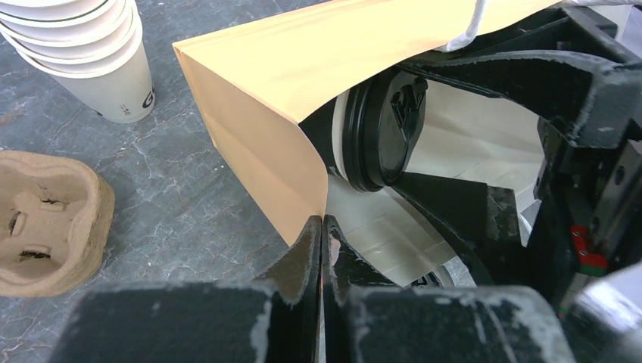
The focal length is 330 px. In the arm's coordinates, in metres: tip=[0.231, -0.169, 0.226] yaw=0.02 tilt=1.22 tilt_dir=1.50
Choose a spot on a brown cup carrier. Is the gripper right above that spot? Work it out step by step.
Brown cup carrier: at (57, 197)
Going straight down, the gripper lands at: (276, 263)
Offset right in the image ≈ -0.193 m
Offset up in the image ≈ 0.048 m
Image right, in the arm's axes = (cos(yaw), sin(yaw)) = (cos(0.02), sin(0.02)) = (1.000, 0.020)
Image up, in the arm's axes = (-sin(yaw), cos(yaw)) = (-0.020, 1.000)
Move = offset right × image right + offset up × image up = -0.193 × (1.000, 0.020) + 0.048 × (-0.020, 1.000) = (-0.194, 0.044) m
Target = tip + move = (0.231, -0.169) + (-0.194, 0.044) = (0.037, -0.125) m
Distance to move = √((-0.194)² + 0.044²) = 0.199 m
Lined up (within 0.02 m)? 0.199 ≥ 0.02, so no
